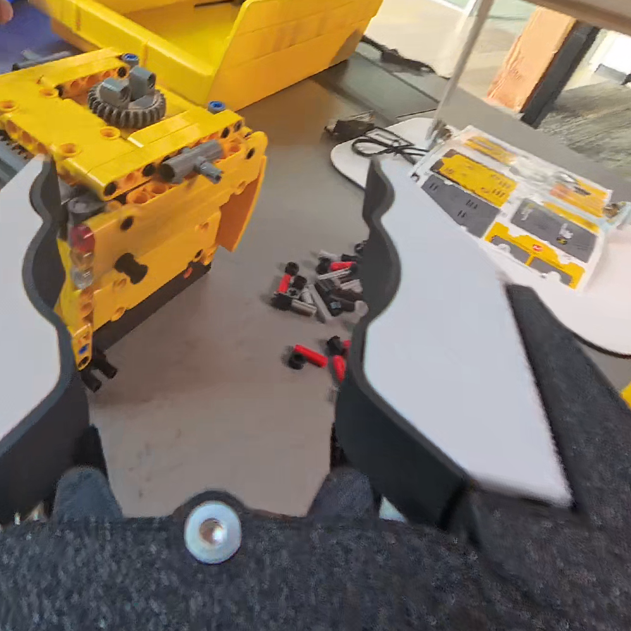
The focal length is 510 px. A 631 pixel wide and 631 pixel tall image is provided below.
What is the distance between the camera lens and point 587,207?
43.0 centimetres

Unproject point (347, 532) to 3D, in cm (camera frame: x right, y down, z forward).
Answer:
(0.2, 2.1, 5.9)

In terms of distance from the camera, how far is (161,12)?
466 millimetres

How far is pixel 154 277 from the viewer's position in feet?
0.639

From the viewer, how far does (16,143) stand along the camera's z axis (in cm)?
14.4

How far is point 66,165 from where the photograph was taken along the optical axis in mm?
137

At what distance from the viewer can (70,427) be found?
71 mm

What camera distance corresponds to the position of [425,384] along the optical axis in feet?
0.259

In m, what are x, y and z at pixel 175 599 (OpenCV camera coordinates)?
(-0.014, 0.025, 0.052)

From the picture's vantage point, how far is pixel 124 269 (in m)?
0.154

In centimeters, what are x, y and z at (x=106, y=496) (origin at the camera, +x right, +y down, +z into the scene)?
(-2.4, 2.0, 6.0)

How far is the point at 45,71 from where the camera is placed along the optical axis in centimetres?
16.2
